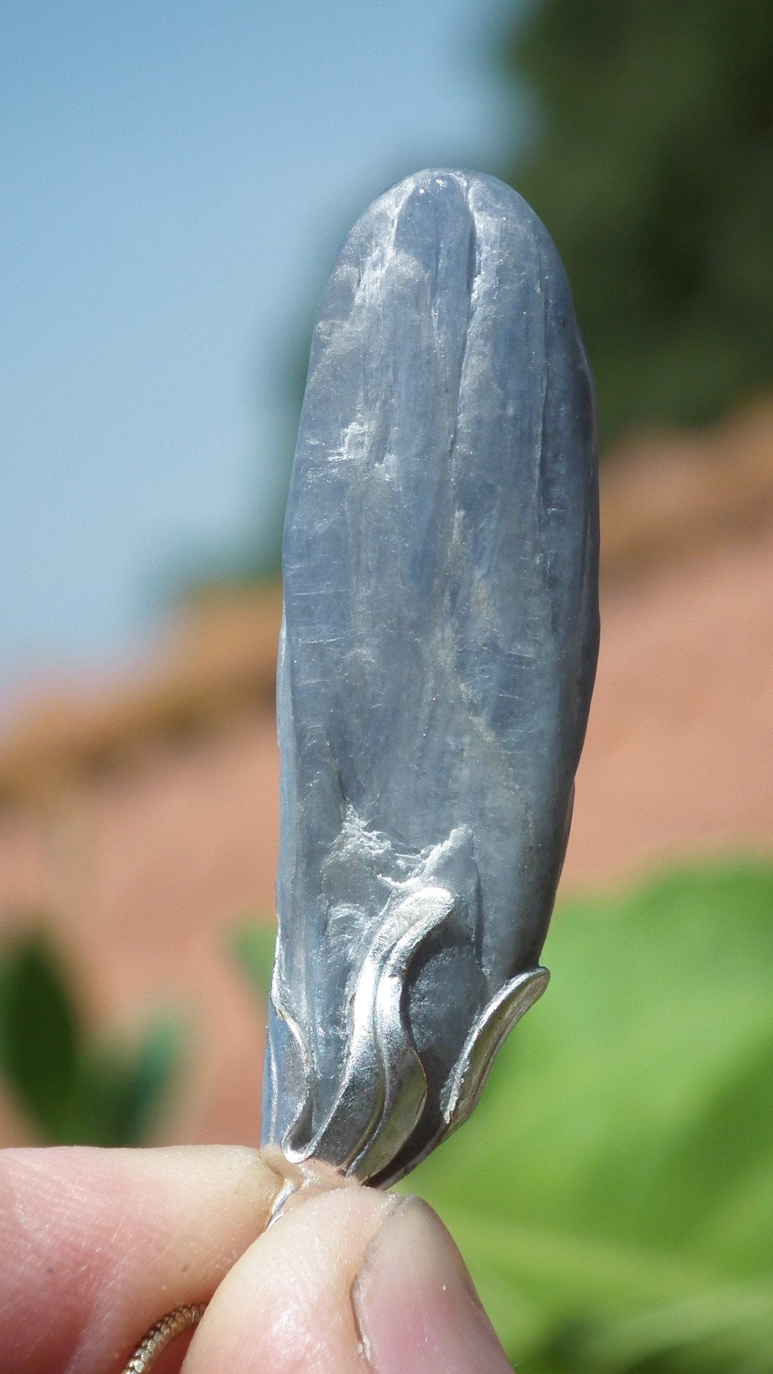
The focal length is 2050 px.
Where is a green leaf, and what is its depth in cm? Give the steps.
Position in the image: (124, 1087)
Opposite edges: (79, 1142), (177, 1022)
Size in the image = sqrt((177 - 79)^2 + (1142 - 1022)^2) = 155 px
Actual size: about 5.0 cm
Depth = focal length * actual size / size in the image = 2050 * 5.0 / 155 = 66.1 cm
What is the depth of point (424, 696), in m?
0.358
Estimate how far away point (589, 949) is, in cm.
57.3
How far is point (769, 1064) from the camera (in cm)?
50.6
